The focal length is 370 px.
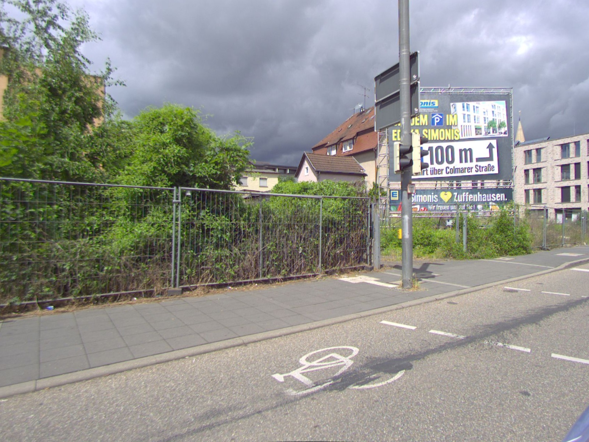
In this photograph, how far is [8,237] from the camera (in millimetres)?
5815

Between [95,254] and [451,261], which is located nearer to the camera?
[95,254]

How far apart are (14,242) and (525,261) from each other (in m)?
13.2

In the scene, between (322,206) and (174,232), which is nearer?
(174,232)

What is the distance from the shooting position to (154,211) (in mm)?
7343

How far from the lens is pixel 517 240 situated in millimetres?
14071

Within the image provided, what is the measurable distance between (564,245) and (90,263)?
20.8 metres

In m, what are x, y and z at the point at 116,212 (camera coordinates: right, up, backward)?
(-3.71, 0.18, -7.83)

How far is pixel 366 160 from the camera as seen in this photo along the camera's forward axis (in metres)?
37.5

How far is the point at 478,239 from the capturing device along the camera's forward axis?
13.5 m

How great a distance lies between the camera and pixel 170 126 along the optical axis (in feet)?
26.1

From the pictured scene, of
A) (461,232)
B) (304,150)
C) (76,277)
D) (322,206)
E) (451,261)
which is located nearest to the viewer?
(76,277)

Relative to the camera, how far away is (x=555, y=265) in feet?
35.5

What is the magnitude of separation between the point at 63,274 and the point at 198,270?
2.23 metres

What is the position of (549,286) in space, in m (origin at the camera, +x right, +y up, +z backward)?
(5.71, -1.40, -7.91)

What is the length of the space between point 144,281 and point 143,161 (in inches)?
103

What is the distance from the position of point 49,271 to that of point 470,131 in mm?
16954

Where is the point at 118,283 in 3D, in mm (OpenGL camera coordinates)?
(-3098, -1061, -6642)

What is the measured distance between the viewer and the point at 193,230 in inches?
293

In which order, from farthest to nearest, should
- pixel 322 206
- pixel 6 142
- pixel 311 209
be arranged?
pixel 322 206, pixel 311 209, pixel 6 142

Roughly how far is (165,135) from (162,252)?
96.1 inches

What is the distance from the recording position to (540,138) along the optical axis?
5999 centimetres

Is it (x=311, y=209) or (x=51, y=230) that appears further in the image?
(x=311, y=209)
